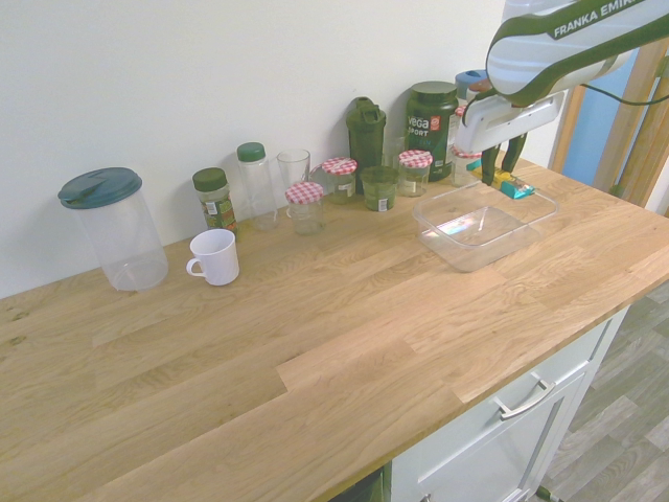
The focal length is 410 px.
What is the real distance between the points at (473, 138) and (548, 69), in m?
0.199
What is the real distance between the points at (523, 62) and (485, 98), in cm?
15.8
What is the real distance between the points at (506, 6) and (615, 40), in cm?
22.4
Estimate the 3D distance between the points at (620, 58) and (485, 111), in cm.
17.2
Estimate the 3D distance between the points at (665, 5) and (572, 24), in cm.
7.8
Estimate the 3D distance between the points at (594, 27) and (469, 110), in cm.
23.2
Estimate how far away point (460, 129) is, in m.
0.648
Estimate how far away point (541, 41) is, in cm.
43.5
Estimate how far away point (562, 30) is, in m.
0.412
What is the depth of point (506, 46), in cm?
46.8
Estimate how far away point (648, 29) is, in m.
0.353
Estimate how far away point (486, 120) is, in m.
0.626
